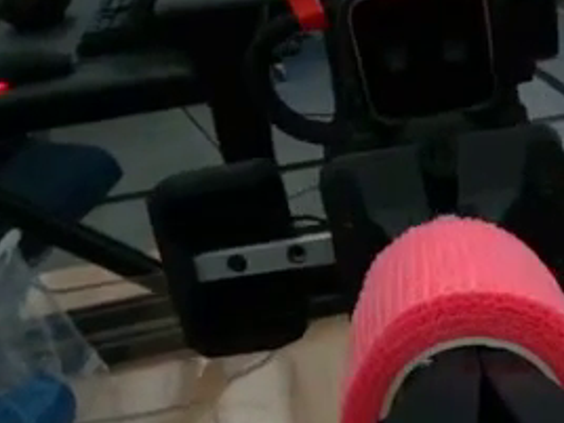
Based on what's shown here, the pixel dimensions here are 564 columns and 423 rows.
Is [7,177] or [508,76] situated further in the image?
[7,177]

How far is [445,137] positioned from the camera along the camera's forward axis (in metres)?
0.215

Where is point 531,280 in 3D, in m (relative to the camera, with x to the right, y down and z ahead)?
(0.043, 0.012, 0.111)

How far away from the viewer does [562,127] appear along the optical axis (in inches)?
107.57

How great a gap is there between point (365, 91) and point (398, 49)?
0.68 inches

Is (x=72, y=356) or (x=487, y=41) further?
(x=72, y=356)

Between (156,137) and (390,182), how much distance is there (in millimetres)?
3129

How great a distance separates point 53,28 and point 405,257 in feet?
3.762

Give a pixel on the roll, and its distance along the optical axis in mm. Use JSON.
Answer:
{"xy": [472, 335], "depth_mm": 103}

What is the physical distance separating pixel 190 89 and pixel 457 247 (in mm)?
863

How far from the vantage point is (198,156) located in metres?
3.032

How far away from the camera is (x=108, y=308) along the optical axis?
0.678 m

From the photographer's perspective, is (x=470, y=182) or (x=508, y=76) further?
(x=508, y=76)

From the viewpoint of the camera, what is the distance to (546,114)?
287.6cm

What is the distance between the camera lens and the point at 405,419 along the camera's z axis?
0.075 metres

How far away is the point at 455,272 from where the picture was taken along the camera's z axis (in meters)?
0.114

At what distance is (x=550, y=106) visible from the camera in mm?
2931

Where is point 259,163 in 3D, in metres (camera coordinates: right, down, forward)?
(-0.006, -0.015, 0.226)
